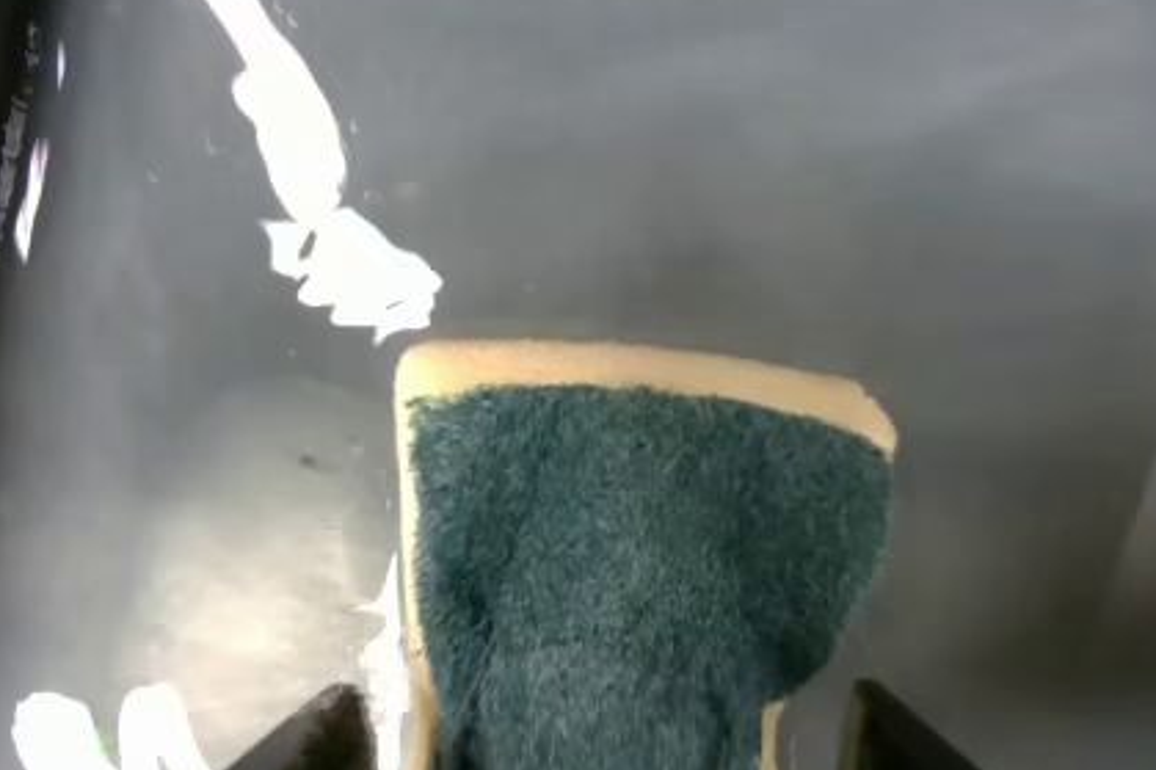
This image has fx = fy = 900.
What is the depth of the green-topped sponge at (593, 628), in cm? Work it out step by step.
Real size ≈ 4.3 cm
Edges: (404, 623), (840, 636)
Size in the image = √((840 - 404)² + (636 - 623)²) = 436 px
Depth = focal length · real size / size in the image = 900 · 4.3 / 436 = 8.9 cm
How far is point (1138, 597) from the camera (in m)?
0.116
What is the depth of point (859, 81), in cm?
10.8
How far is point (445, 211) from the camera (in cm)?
11.0
